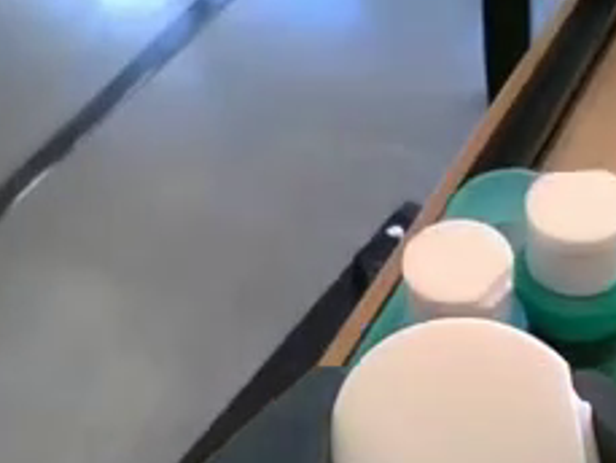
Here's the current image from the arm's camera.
What depth does the camera see the point at (192, 294) at in cm?
approx. 152 centimetres
What depth does the camera see the point at (12, 1) at in cm?
approx. 236 centimetres
What depth does the camera see the point at (208, 345) at in cm?
approx. 143 centimetres
What depth does the camera see the point at (200, 90) at in cm?
approx. 195 centimetres
What depth does the camera see the point at (1, 133) at in cm?
approx. 195 centimetres
